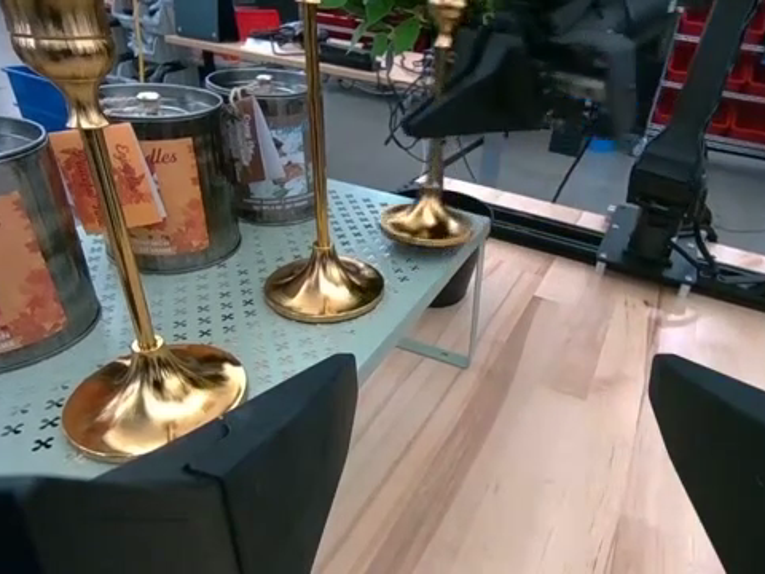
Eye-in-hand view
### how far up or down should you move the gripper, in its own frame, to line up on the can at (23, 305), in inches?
down: 0.9 in

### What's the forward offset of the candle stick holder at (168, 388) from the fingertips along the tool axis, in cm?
7.9 cm

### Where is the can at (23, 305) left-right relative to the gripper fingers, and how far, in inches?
left: 7.7 in

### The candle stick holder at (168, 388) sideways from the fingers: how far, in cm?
left: 12.6 cm

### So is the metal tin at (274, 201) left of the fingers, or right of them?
left

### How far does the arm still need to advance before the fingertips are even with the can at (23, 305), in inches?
4.0 in

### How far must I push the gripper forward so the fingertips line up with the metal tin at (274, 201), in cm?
25.9 cm

